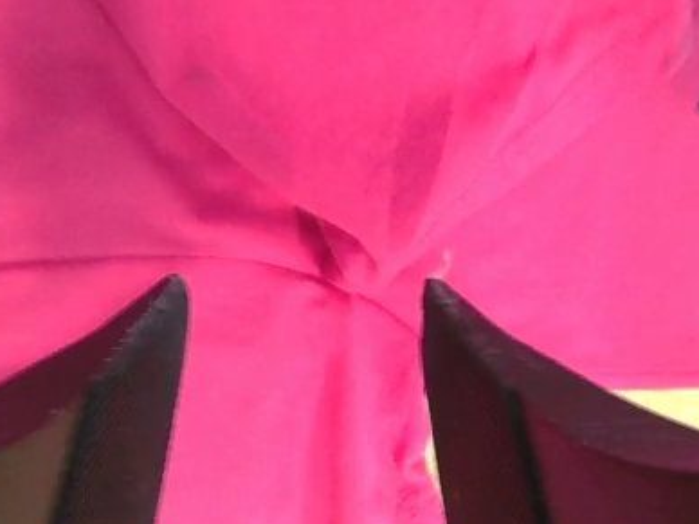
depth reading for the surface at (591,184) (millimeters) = 260
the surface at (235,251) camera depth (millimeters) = 205
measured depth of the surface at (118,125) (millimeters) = 179
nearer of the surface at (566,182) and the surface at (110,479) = surface at (110,479)
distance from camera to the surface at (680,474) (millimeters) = 50
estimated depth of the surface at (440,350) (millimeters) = 132
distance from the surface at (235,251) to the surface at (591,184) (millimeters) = 136
